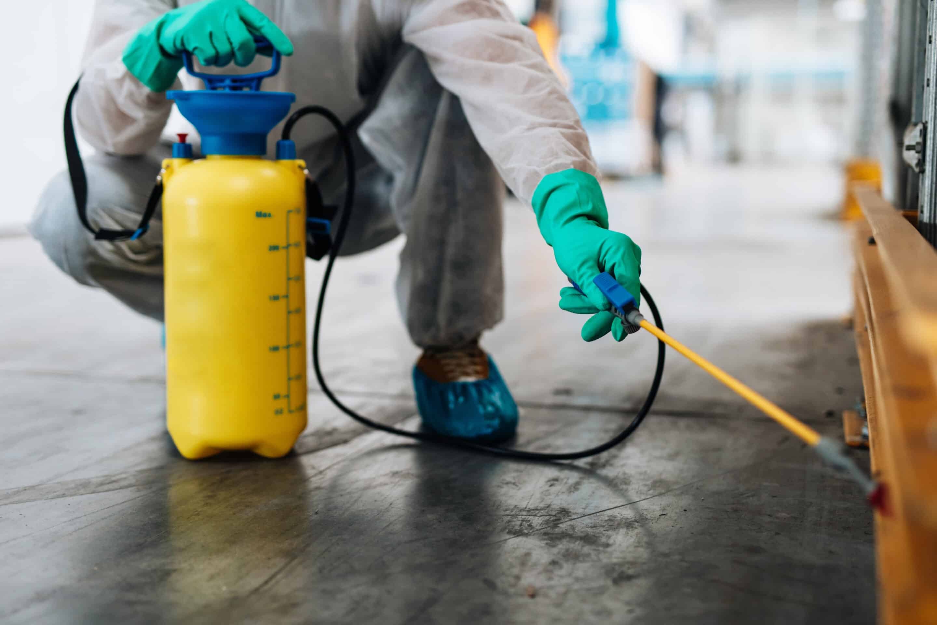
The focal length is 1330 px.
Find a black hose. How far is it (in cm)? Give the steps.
Location: (431, 435)
Edges: (282, 137), (594, 454)
Apparent span = sqrt((594 - 282)^2 + (454 - 137)^2) = 445 px
Actual span: about 66.9 cm
Distance = focal length * actual span / apparent span = 1330 * 66.9 / 445 = 199.9 cm
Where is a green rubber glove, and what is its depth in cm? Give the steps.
Location: (586, 247)
Edges: (559, 173), (617, 339)
Apparent span = sqrt((617 - 559)^2 + (339 - 173)^2) = 176 px
Actual span: about 22.0 cm
Distance = focal length * actual span / apparent span = 1330 * 22.0 / 176 = 166.2 cm
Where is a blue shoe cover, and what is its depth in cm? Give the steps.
Location: (467, 406)
Edges: (416, 397), (516, 415)
Apparent span = sqrt((516 - 416)^2 + (415 - 397)^2) = 102 px
Actual span: about 15.8 cm
Distance = focal length * actual span / apparent span = 1330 * 15.8 / 102 = 206.0 cm
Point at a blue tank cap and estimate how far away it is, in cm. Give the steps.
Location: (233, 109)
Edges: (179, 111), (291, 105)
Apparent span = sqrt((291 - 179)^2 + (111 - 105)^2) = 112 px
Actual span: about 15.3 cm
Distance = focal length * actual span / apparent span = 1330 * 15.3 / 112 = 181.7 cm
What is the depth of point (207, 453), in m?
1.907
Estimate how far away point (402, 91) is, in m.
2.141
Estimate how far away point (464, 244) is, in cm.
212.3
